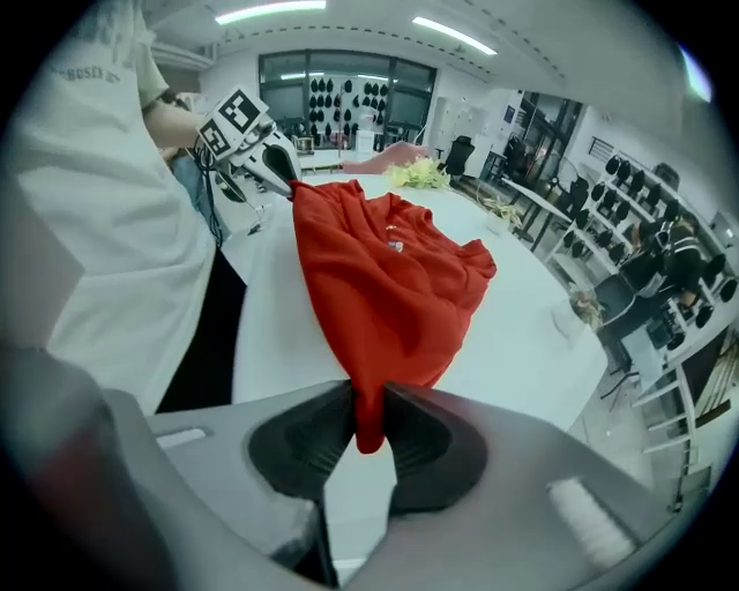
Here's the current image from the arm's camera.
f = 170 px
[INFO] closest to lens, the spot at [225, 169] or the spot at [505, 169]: the spot at [225, 169]
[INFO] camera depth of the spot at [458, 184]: 328.3 centimetres
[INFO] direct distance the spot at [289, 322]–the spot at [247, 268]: 154.2 centimetres
